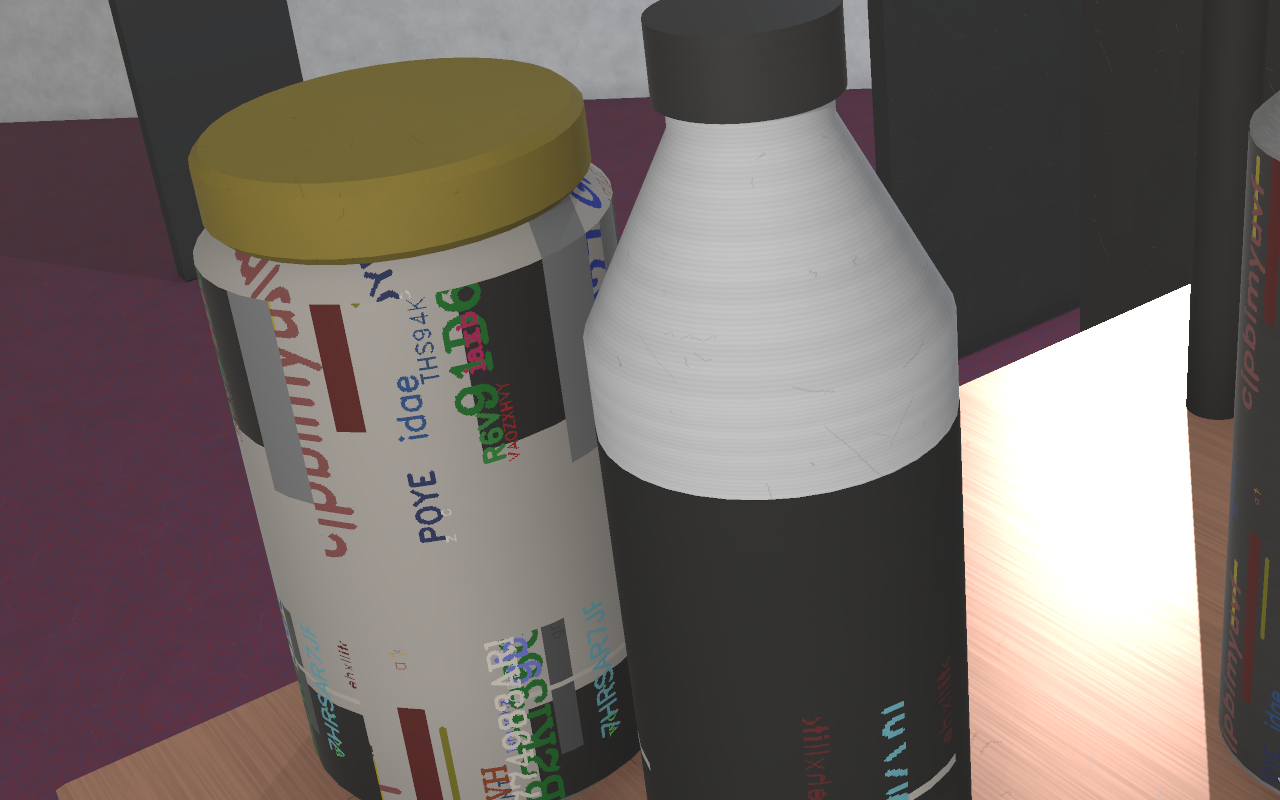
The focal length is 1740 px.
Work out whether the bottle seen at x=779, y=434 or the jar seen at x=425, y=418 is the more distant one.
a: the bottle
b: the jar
b

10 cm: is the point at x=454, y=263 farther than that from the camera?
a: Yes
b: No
a

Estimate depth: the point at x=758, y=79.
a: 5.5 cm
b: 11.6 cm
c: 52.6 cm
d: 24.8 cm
d

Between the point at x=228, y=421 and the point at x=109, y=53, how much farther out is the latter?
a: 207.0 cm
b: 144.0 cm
b

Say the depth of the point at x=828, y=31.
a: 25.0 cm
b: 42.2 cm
a

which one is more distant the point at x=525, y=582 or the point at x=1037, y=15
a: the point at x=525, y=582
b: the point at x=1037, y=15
b

